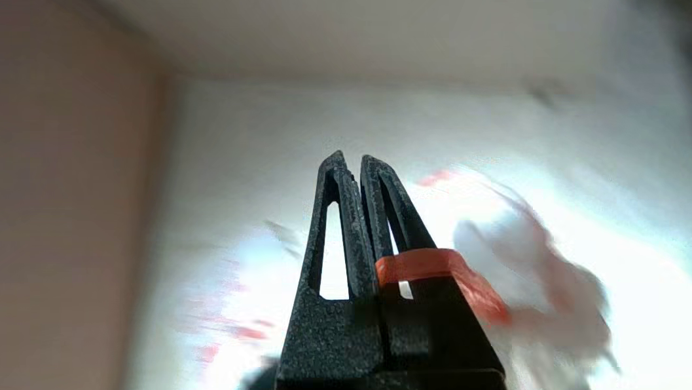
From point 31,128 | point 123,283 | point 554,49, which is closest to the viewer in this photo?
point 554,49

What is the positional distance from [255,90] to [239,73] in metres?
0.06

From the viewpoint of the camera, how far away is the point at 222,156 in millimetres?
1035

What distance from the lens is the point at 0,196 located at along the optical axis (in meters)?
0.72

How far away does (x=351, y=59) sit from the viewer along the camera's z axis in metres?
0.84

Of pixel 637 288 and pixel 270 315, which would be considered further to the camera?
pixel 270 315

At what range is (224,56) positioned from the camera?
3.160ft

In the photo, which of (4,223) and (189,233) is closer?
(4,223)

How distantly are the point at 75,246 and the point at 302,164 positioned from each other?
20.23 inches

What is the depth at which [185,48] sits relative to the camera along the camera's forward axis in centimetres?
97.9

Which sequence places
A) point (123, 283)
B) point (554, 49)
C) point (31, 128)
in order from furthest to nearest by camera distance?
point (123, 283) → point (31, 128) → point (554, 49)

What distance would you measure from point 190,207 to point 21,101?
1.365 ft

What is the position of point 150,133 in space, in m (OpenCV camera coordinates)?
(-0.508, -0.160, 1.067)

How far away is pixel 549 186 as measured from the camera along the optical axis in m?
0.76

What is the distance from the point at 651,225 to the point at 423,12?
1.630 ft

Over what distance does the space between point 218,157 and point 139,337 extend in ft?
1.57

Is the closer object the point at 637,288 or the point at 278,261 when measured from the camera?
the point at 637,288

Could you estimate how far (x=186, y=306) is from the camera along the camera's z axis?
3.161ft

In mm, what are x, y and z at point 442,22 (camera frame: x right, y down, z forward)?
(148, -268, 658)

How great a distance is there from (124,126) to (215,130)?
214 mm

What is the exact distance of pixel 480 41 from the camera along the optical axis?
0.69 m

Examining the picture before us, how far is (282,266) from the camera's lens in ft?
2.84

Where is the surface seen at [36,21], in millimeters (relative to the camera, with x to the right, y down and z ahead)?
(-617, -345, 795)
